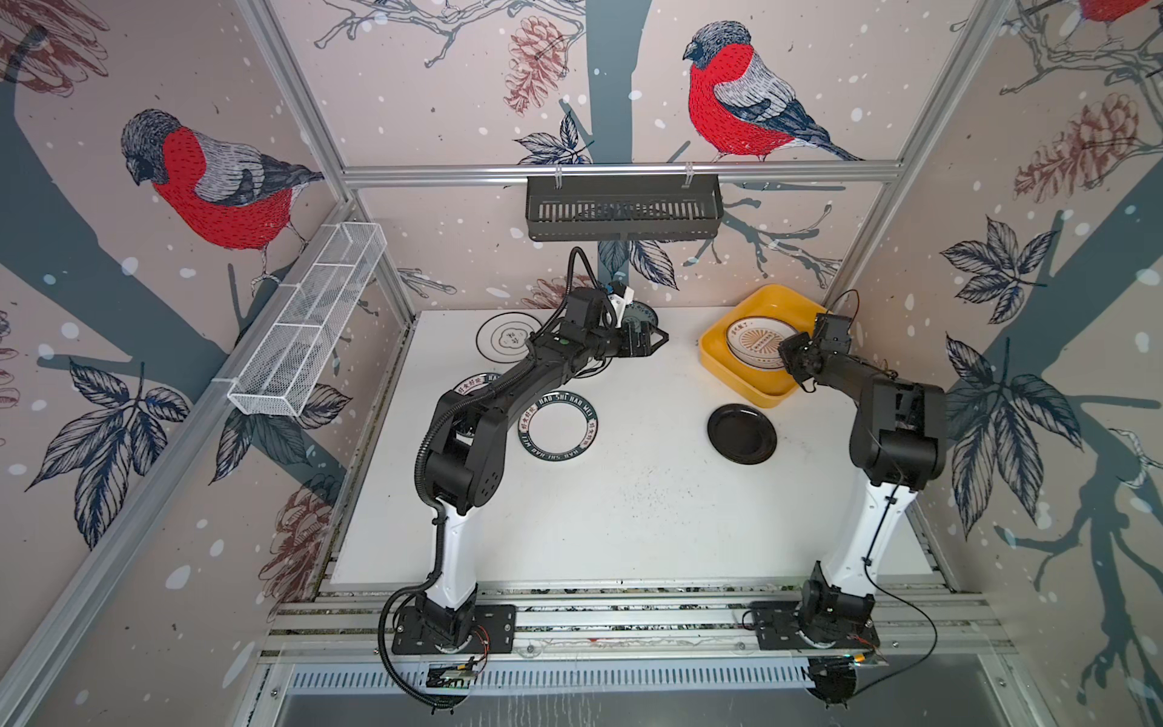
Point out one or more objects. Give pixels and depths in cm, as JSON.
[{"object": "black round plate", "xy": [738, 431], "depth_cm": 96.8}, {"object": "black hanging wire basket", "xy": [592, 208], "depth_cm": 107.8}]
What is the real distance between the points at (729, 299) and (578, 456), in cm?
64.4
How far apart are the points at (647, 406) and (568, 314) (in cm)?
37.8
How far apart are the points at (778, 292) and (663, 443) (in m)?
0.536
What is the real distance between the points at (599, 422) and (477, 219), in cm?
56.3
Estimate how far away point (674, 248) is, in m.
1.128
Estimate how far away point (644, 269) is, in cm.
118.0
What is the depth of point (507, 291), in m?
1.218
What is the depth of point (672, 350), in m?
1.147
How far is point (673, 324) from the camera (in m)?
1.194
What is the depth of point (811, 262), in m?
1.154
